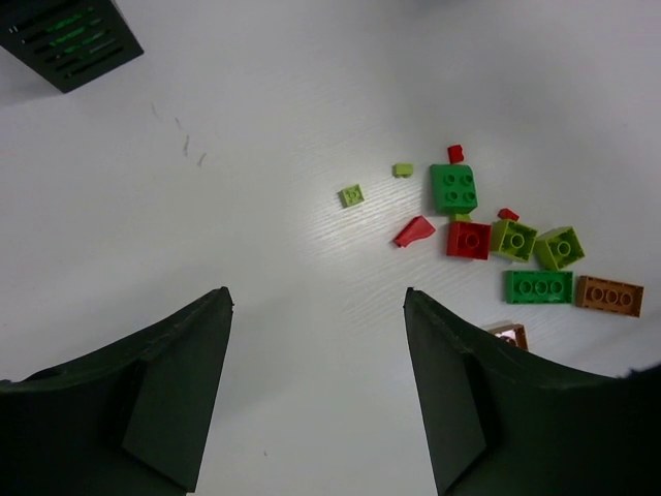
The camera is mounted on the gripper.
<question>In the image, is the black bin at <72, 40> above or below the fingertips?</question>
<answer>Above.</answer>
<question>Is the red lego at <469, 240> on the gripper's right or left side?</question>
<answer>Right.</answer>
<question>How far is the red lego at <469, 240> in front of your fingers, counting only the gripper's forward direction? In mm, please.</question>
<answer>Around 159 millimetres.</answer>
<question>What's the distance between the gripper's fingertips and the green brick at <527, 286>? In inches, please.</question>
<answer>Around 11.8 inches.</answer>
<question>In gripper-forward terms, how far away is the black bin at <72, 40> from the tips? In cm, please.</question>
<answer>Around 21.5 centimetres.</answer>
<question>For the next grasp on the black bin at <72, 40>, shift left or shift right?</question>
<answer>Left.</answer>
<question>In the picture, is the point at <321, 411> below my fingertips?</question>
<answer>Yes.</answer>
